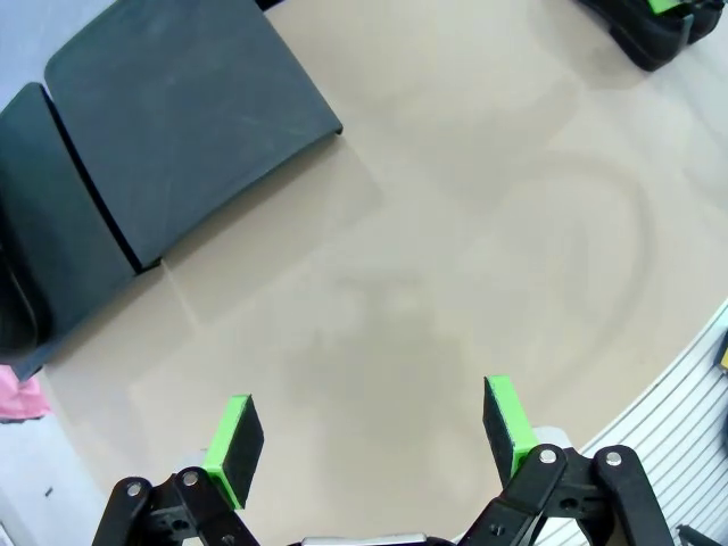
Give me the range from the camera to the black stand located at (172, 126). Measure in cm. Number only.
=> 31.7
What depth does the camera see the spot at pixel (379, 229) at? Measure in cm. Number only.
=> 38.5
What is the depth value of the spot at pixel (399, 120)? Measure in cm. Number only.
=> 39.2
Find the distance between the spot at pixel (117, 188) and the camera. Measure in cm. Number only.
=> 31.8
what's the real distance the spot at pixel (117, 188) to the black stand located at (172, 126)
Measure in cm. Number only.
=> 7.4
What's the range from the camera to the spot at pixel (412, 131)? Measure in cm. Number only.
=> 39.0
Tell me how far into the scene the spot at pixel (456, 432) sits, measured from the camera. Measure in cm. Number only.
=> 37.0
